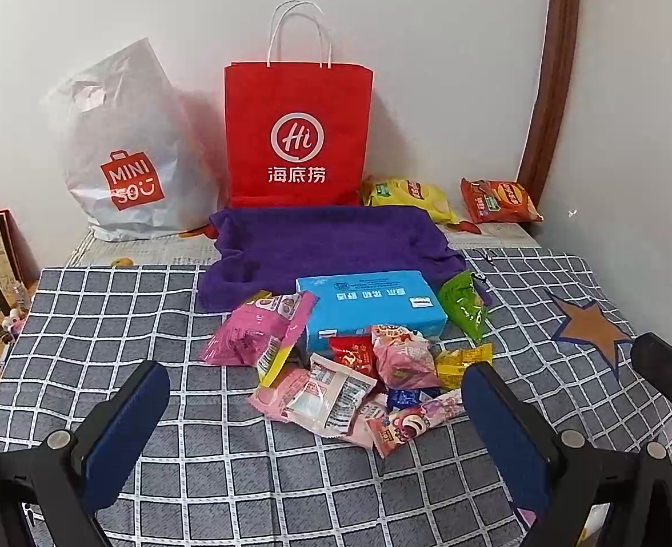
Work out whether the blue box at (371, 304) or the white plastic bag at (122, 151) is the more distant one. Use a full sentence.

Of the blue box at (371, 304) and the white plastic bag at (122, 151), the camera is farther from the white plastic bag.

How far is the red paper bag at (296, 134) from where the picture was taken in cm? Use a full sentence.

The red paper bag at (296, 134) lies at roughly 52.4 centimetres from the camera.

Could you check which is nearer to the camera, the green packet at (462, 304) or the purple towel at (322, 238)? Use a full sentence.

Of the green packet at (462, 304) and the purple towel at (322, 238), the shallower in depth is the green packet.

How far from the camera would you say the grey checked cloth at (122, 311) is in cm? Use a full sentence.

In camera coordinates, the grey checked cloth at (122, 311) has a depth of 39.2 centimetres.

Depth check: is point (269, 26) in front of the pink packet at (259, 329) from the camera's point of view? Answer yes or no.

no

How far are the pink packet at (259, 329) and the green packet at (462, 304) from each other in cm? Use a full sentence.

A straight line from the pink packet at (259, 329) to the green packet at (462, 304) would be 25.7 centimetres long.

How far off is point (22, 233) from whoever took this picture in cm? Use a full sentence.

The distance between the lens and point (22, 233) is 58.8 centimetres.

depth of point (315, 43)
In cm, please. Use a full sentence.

The camera is separated from point (315, 43) by 53.0 centimetres.

